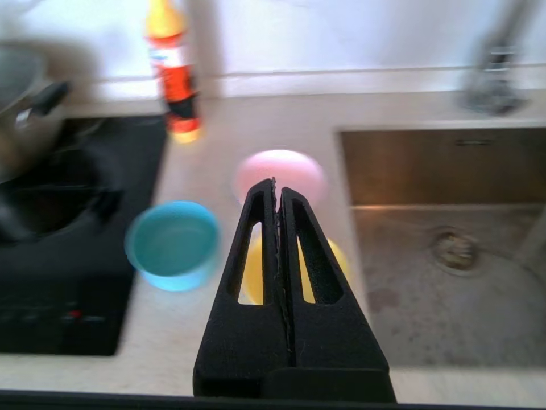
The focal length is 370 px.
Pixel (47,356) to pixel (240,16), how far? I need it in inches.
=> roughly 22.1 in
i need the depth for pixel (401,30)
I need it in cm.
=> 63.7 cm, roughly.
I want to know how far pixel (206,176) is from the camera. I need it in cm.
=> The camera is 57.2 cm from pixel (206,176).
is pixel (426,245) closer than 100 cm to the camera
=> yes
